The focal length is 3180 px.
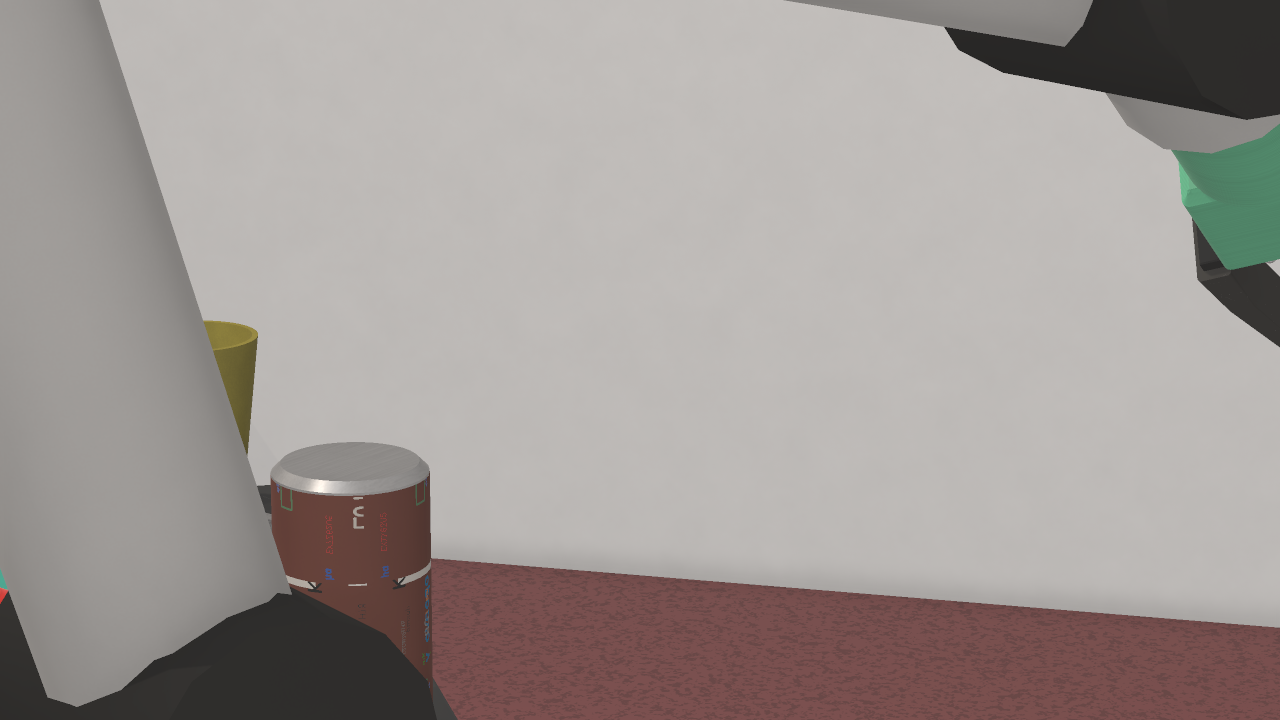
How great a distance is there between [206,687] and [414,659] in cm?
47.2

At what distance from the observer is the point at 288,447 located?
166.74 inches

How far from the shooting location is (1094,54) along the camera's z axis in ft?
3.16

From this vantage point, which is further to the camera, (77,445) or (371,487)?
(371,487)

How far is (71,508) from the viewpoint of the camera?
33.45 inches

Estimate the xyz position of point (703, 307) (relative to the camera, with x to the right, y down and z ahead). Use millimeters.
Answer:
(81, -67, 4047)

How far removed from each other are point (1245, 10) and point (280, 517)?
52.1 cm

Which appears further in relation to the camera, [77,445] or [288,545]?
[288,545]

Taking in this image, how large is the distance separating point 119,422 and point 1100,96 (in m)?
3.11

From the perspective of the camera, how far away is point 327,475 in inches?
51.37

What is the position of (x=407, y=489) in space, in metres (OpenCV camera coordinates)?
(-0.095, 0.053, 1.306)

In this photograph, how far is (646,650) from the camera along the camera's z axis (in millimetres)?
3878

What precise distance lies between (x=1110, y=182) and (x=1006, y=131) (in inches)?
5.55

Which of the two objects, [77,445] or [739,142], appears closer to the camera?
[77,445]

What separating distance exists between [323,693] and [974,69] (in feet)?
10.11

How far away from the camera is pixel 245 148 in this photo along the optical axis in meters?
4.15

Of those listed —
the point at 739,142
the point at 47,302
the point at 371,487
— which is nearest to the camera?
the point at 47,302

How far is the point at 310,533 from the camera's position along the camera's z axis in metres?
1.30

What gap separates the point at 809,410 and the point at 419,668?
273.4 cm

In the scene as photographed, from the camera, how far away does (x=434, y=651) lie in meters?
3.87

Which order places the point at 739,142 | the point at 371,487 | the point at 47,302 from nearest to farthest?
1. the point at 47,302
2. the point at 371,487
3. the point at 739,142

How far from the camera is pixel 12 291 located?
0.82 meters

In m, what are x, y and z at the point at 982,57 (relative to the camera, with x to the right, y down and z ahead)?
(0.110, -0.097, 1.018)
